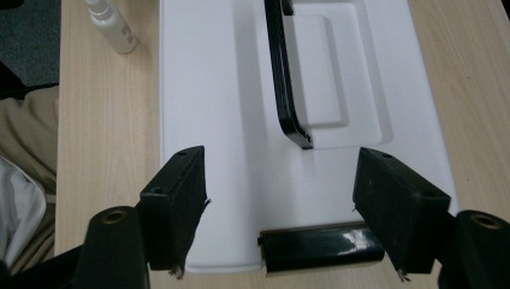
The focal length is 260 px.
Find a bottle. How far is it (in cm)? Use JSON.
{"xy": [108, 21], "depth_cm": 27.9}
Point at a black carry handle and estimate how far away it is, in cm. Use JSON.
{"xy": [295, 130], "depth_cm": 12.5}
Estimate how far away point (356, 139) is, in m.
0.164
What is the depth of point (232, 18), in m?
0.176
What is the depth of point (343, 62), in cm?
17.8
